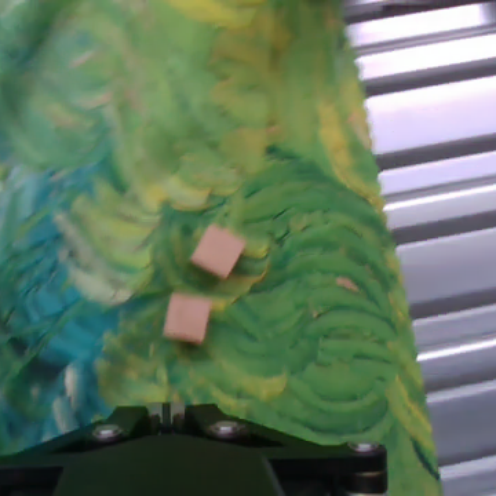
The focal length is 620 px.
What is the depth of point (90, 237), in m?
0.326
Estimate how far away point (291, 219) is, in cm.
33.2
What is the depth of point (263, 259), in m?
0.330
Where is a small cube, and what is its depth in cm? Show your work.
Pixel: (215, 256)
Edges: (208, 271), (228, 231)
Apparent span = √((228 - 208)² + (271 - 231)²) = 45 px
Real span ≈ 2.2 cm
Distance = focal length × real span / apparent span = 620 × 2.2 / 45 = 30.3 cm
